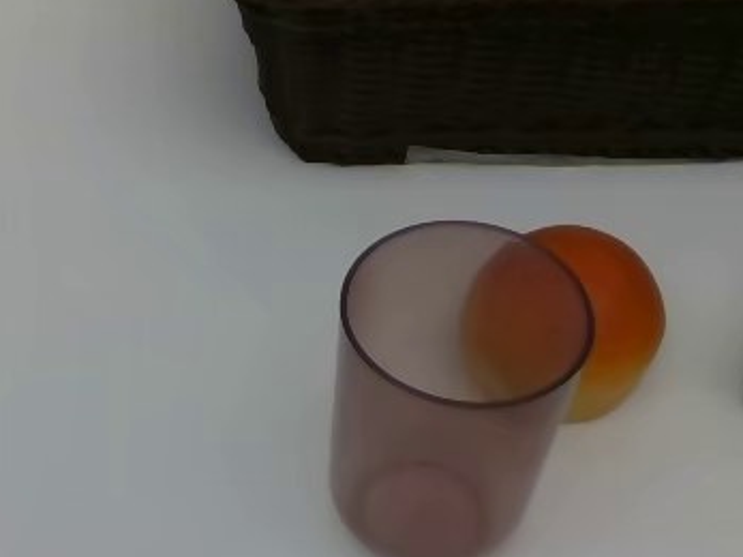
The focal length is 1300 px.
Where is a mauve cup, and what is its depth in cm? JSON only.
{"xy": [444, 435], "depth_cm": 35.5}
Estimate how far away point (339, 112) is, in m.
0.504
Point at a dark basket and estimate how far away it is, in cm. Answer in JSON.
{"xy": [666, 33], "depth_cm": 46.2}
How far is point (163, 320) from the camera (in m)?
0.492
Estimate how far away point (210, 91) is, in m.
0.564
